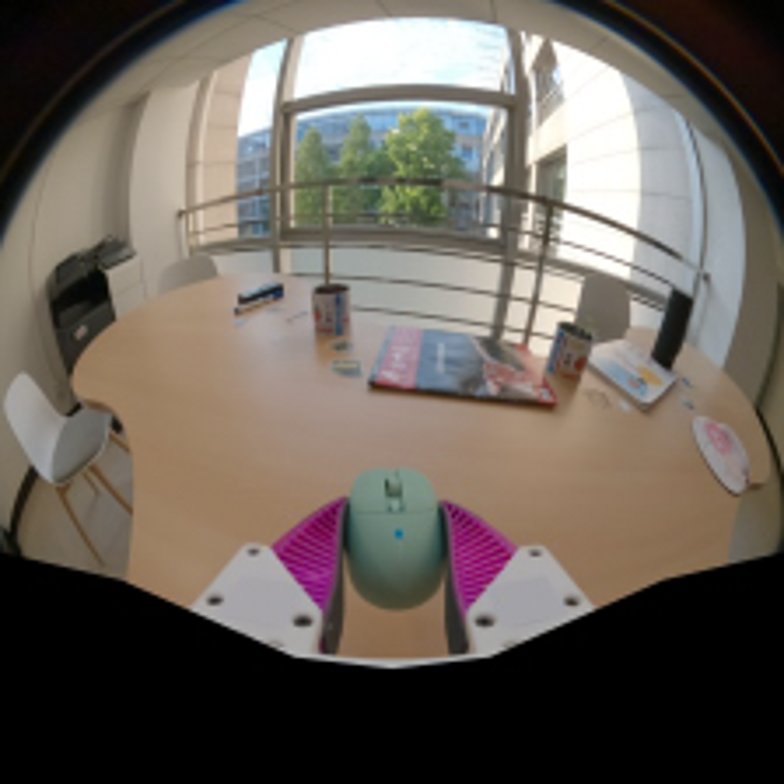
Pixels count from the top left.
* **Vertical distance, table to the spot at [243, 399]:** 0.0 inches
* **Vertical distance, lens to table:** 9.9 inches
